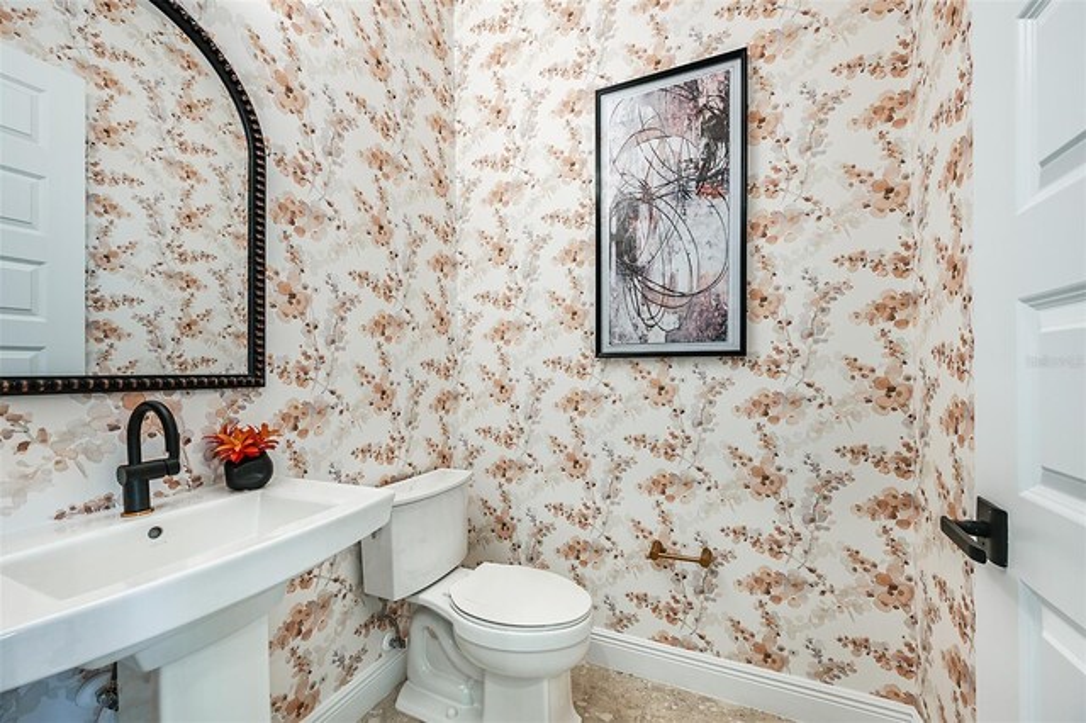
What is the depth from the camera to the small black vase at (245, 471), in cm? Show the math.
Edges: (224, 479), (274, 467)
Physical size parallel to the image plane ~ 12.2 cm
Size in the image = sqrt((274 - 224)**2 + (479 - 467)**2) = 51 px
Focal length ~ 470 px
Depth = focal length * physical size / size in the image = 470 * 12.2 / 51 = 112.4 cm
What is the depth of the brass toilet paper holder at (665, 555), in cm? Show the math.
Edges: (649, 549), (714, 558)
Physical size parallel to the image plane ~ 22.2 cm
Size in the image = sqrt((714 - 649)**2 + (558 - 549)**2) = 66 px
Depth = focal length * physical size / size in the image = 470 * 22.2 / 66 = 158.1 cm
